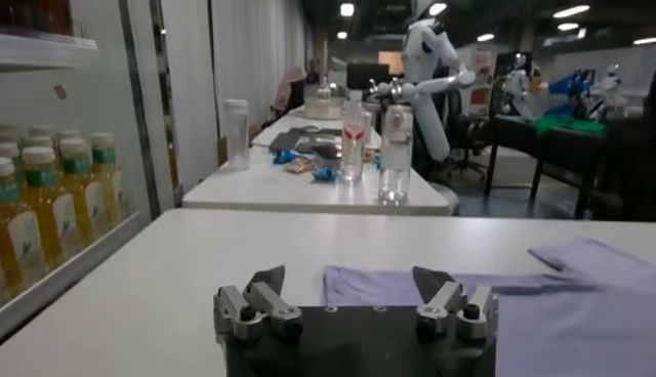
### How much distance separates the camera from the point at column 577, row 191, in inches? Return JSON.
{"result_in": 134.4}

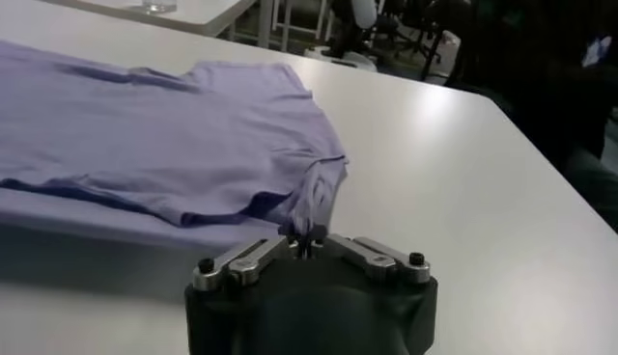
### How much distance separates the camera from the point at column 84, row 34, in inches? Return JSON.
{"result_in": 19.7}

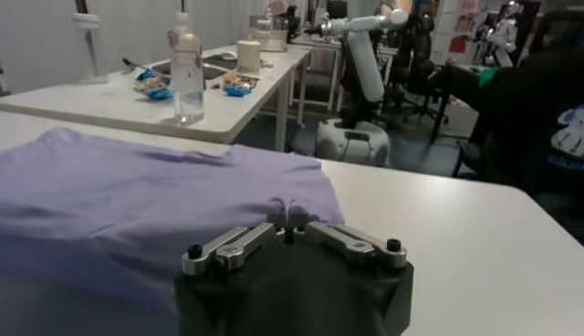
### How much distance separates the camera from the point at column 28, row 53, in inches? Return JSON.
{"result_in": 59.4}

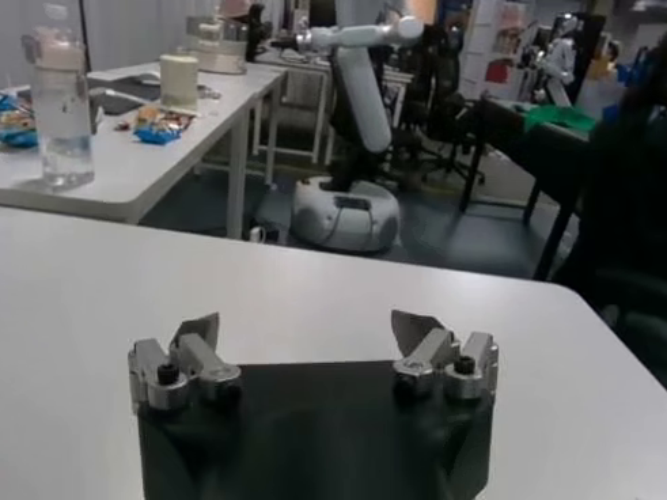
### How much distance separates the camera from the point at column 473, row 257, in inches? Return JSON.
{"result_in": 102.2}

